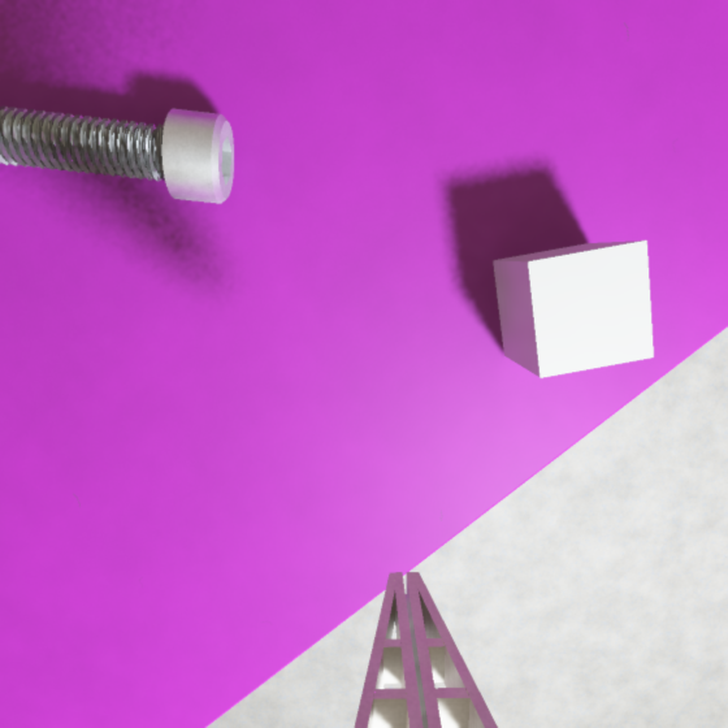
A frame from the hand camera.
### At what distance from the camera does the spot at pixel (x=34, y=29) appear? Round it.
0.19 m

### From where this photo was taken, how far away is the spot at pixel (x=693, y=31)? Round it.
0.21 m

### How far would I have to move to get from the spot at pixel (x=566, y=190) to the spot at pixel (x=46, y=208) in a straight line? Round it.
0.21 m

